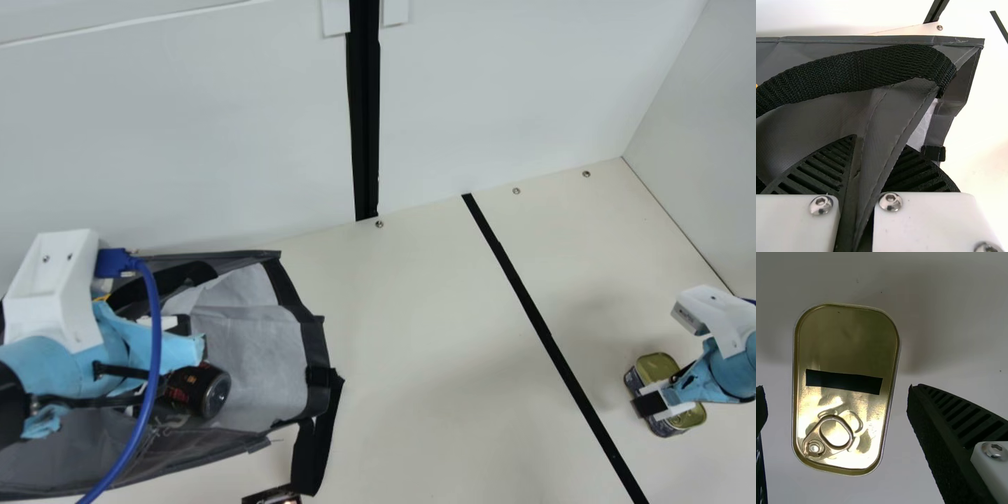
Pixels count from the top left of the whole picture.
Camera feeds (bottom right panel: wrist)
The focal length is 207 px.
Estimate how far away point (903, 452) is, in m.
0.18
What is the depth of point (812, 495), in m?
0.20
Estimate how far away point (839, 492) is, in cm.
19.8
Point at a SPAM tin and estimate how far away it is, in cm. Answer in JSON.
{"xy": [845, 346], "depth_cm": 11.2}
